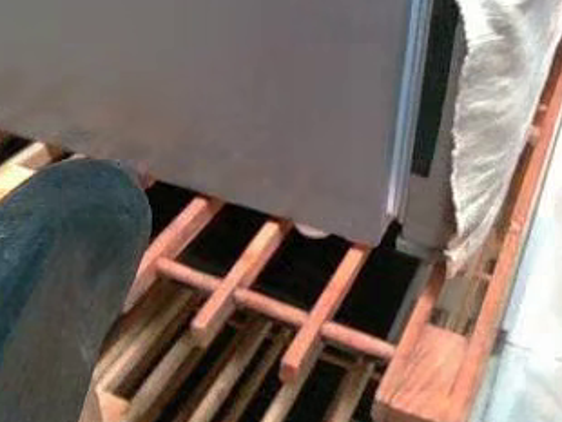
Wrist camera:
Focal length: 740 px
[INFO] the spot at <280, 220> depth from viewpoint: 40.9 centimeters.
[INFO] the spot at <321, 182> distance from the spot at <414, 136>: 6.1 centimeters.
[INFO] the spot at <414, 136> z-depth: 32.6 centimeters.
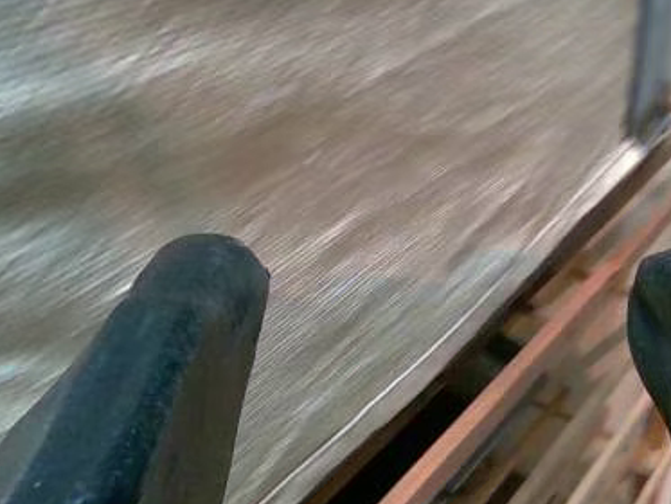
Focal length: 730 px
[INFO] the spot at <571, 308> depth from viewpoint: 33.2 centimeters.
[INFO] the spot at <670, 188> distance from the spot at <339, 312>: 30.4 centimeters.
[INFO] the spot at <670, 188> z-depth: 43.1 centimeters.
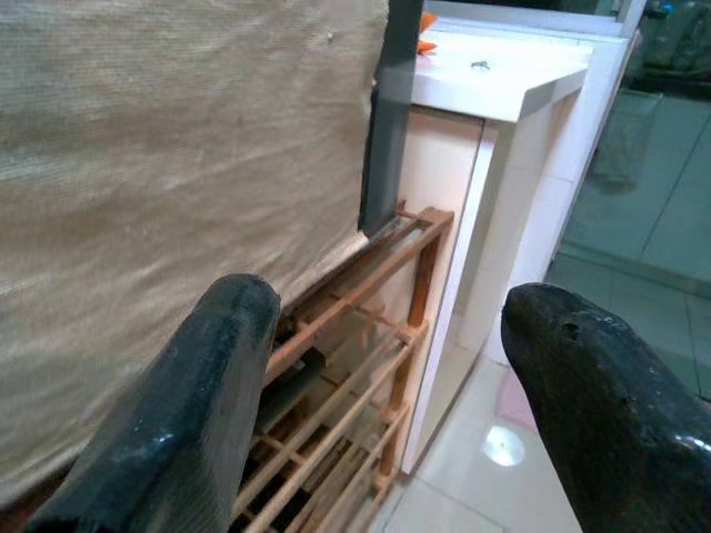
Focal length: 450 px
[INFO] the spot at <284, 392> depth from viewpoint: 50.4 centimeters.
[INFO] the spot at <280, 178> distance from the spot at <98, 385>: 15.4 centimeters.
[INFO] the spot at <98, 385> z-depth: 21.4 centimeters.
